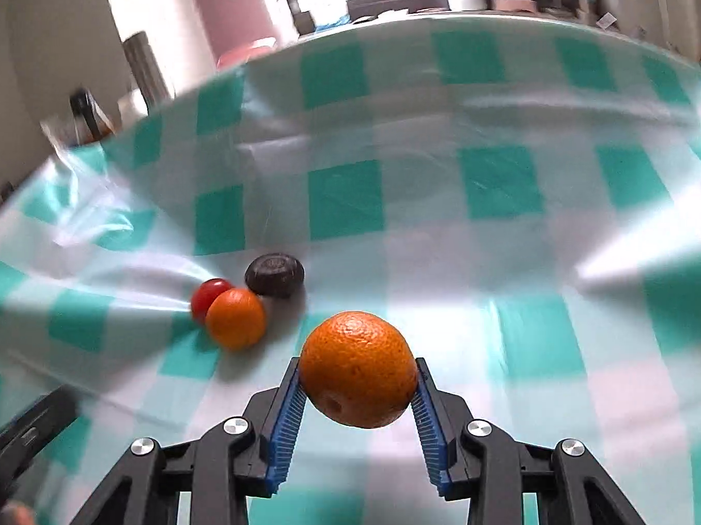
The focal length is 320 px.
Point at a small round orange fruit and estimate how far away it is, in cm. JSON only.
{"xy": [357, 366], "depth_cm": 10.0}
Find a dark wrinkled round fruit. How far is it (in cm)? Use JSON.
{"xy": [277, 275], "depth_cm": 20.7}
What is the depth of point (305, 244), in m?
0.23
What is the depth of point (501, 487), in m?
0.05
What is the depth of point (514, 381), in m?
0.14
